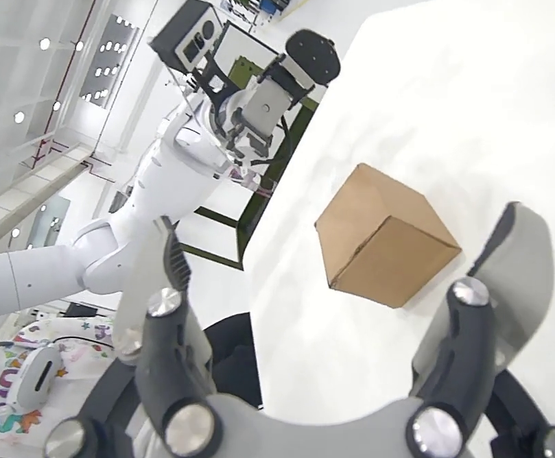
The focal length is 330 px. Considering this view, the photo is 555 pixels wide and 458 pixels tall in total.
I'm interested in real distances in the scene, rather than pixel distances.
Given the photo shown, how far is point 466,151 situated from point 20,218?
6288 mm

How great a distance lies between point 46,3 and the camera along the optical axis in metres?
4.450

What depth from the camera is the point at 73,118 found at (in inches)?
220.28

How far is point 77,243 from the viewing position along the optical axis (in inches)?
21.40

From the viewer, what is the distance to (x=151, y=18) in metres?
5.000

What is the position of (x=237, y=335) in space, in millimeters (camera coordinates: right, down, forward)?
(-103, 268, 878)

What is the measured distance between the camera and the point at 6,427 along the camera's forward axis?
0.777 metres

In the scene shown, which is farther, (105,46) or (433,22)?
(105,46)

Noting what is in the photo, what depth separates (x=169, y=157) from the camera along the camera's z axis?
464 mm

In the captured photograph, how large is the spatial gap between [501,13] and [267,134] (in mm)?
270

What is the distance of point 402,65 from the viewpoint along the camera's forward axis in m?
0.402

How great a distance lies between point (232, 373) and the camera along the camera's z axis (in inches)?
31.39

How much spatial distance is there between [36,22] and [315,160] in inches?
230.13

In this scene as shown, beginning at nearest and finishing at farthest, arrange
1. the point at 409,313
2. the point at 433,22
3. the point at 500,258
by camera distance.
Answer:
1. the point at 500,258
2. the point at 409,313
3. the point at 433,22

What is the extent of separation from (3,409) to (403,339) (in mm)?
934

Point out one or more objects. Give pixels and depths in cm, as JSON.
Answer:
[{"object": "carton", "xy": [383, 246], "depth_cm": 24.0}]

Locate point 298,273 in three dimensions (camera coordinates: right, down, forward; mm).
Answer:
(31, 65, 509)
